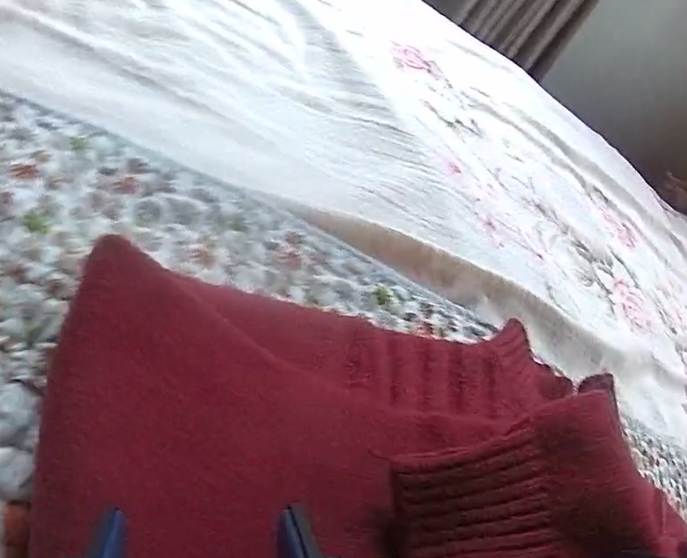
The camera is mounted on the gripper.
Prompt: Guess how far the spot at pixel 591,222 is from the lens. Give it in inches. A rough figure will do.
Response: 29 inches.

Prompt: Could you work out the distance between the spot at pixel 318,361 and the red sweater located at 202,451 (inches)? A rough figure will do.
Response: 4 inches.

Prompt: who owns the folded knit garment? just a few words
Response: can't tell from the photo

Prompt: The spot at pixel 276,125 is how far from the camera (inches)? A rough figure will do.
Response: 17 inches.

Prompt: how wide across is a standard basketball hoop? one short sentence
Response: a standard basketball hoop is 18 inches across, or about 46 cm.

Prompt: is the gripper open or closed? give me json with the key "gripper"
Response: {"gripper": "open"}

Prompt: Checking: how far is the red sweater located at 202,451 from my camera right now (inches)? A rough figure will do.
Response: 6 inches.

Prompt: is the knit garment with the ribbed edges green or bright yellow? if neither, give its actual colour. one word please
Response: red

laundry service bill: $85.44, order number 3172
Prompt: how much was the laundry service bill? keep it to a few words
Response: $85.44

